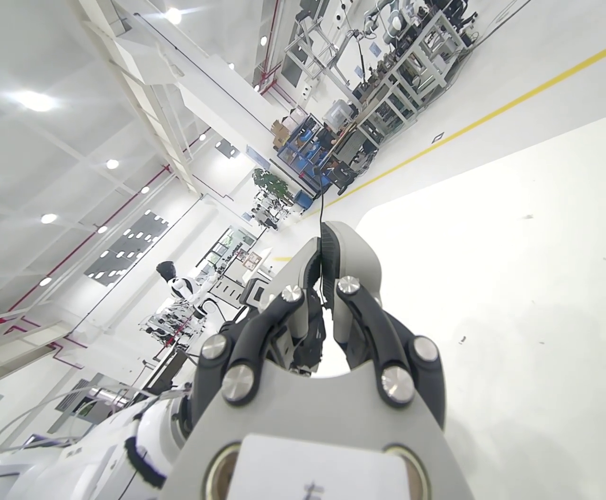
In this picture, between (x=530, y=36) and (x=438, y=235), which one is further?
(x=530, y=36)

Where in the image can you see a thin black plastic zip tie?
(323, 212)

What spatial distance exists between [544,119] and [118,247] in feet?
27.819

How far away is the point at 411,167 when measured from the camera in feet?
8.053

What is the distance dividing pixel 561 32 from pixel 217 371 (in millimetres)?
3177

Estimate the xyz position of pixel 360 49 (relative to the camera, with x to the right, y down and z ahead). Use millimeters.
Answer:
(730, -3467, 3959)

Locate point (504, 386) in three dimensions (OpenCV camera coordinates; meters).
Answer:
(0.191, 0.159, 0.219)

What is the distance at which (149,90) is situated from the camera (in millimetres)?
4296

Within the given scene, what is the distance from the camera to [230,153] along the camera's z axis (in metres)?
6.558

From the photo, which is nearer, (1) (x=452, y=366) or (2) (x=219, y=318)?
(1) (x=452, y=366)

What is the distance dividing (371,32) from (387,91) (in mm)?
877

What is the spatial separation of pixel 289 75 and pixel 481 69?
17.078 feet

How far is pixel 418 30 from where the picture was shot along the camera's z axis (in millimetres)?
3140

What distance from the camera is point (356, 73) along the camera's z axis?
431.5 centimetres

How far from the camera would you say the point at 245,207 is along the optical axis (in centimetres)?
661.7

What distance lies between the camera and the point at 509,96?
1810mm

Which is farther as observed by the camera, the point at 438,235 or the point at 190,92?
the point at 190,92

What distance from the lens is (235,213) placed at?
261.58 inches
